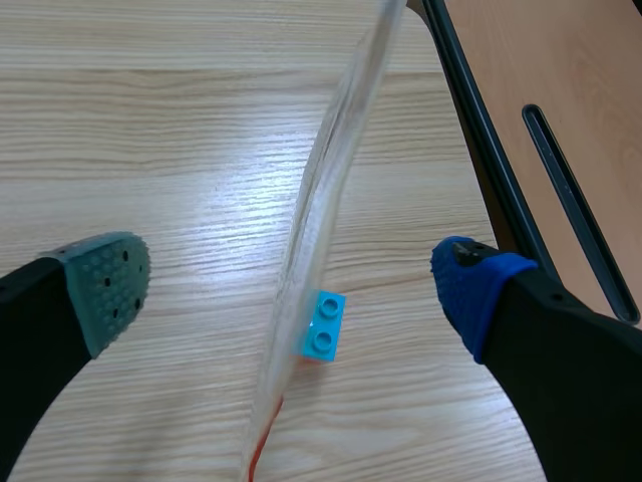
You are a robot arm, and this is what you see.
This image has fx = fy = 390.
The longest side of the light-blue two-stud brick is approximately 1.2 inches.
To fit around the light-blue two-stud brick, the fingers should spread 0.6 inches.
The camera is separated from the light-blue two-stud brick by 7.4 inches.
